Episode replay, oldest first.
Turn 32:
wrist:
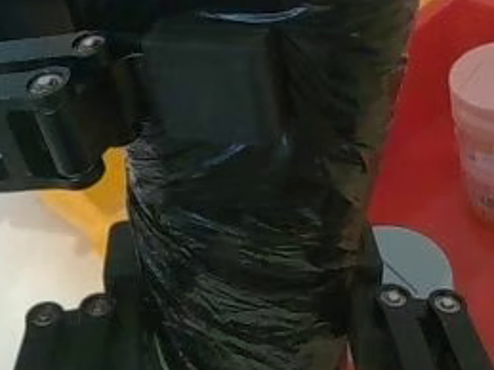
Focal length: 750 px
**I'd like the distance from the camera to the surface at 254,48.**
4.1 in

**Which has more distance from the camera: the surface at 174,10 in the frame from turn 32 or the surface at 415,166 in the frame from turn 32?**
The surface at 415,166 in the frame from turn 32

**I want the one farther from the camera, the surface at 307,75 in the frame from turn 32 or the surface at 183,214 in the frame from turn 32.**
The surface at 183,214 in the frame from turn 32

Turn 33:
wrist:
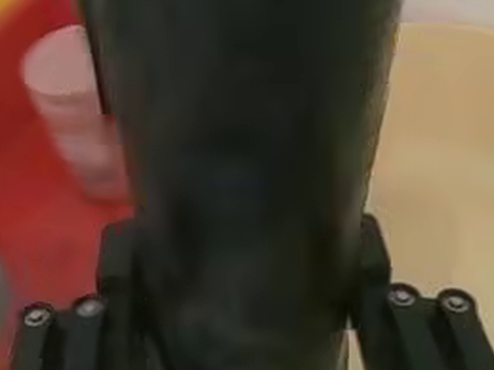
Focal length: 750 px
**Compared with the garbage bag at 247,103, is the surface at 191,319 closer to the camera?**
No

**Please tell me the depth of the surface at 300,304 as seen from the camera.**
5.9 in

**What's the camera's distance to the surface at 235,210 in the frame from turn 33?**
5.3 in

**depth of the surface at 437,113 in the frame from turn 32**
17.1 in

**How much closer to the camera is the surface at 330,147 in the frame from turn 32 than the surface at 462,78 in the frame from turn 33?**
8.1 in

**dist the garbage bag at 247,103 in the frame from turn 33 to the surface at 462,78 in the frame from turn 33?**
9.5 in

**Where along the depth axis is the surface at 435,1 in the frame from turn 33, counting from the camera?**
13.4 in

